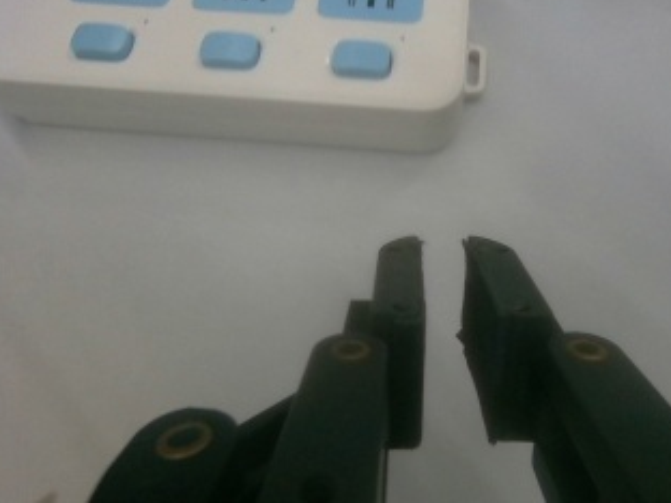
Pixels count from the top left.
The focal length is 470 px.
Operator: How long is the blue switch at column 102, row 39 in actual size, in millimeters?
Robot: about 19 mm
